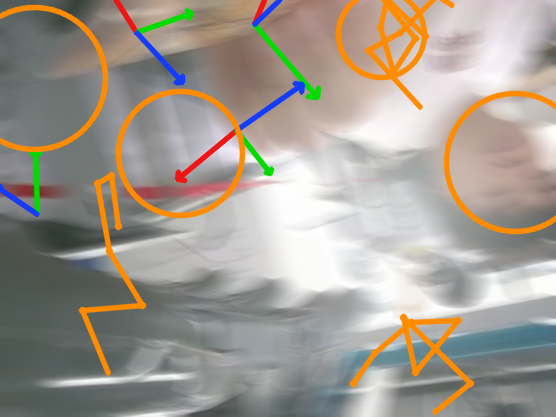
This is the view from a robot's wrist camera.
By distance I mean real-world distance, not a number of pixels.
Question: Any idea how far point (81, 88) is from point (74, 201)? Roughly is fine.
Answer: 0.39 metres.

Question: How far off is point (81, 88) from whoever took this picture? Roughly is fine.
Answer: 1.14 metres.

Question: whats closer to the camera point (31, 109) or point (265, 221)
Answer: Point (31, 109).

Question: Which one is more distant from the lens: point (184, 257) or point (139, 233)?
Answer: Point (184, 257).

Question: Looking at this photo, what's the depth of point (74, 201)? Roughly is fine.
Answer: 1.00 metres.

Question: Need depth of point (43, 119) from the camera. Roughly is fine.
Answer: 1.01 metres.

